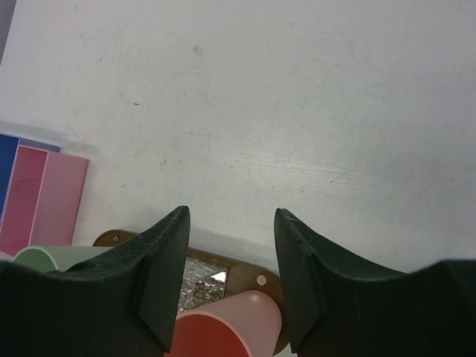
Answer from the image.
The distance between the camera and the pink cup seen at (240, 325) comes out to 21.7 cm.
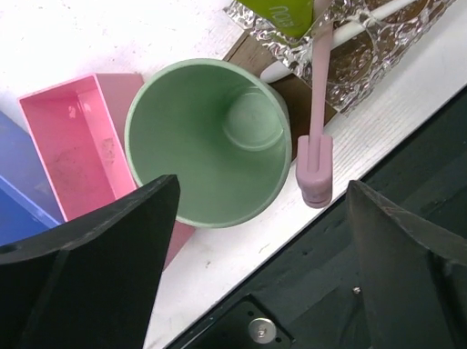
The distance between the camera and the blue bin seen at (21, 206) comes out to 37.3 cm.
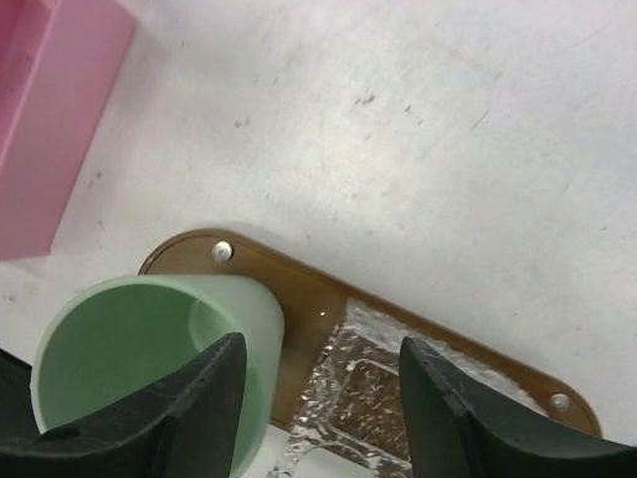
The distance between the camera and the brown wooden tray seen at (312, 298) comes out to 29.6 cm.
